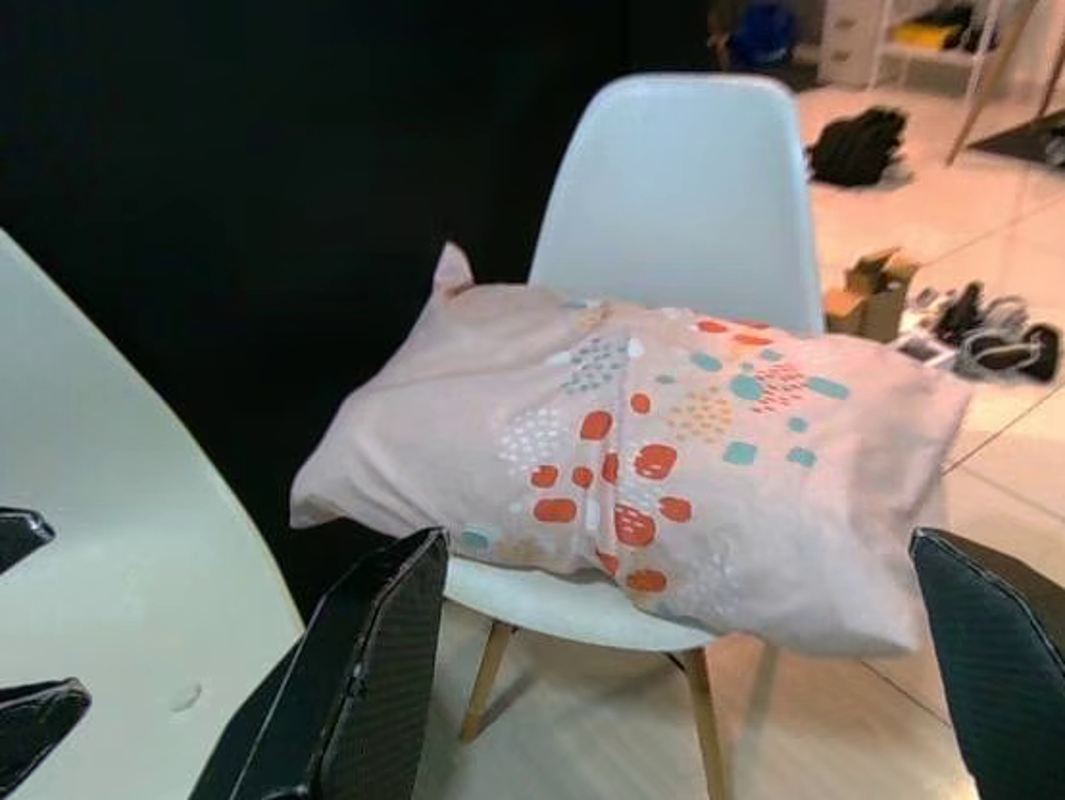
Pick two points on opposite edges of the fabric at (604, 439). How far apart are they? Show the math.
Physical span ≈ 49.9 cm
Endpoints: (370, 382), (916, 515)
Span in pixels = √((916 − 370)² + (515 − 382)²) = 562 px
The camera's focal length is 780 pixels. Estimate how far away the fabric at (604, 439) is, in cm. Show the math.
Depth = focal length × physical span ÷ span in pixels = 780 × 49.9 ÷ 562 = 69.3 cm
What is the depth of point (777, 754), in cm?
102.9
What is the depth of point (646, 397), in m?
0.675
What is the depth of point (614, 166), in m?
0.909
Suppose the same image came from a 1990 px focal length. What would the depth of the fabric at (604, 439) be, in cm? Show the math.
Depth = focal length × physical span ÷ span in pixels = 1990 × 49.9 ÷ 562 = 176.7 cm
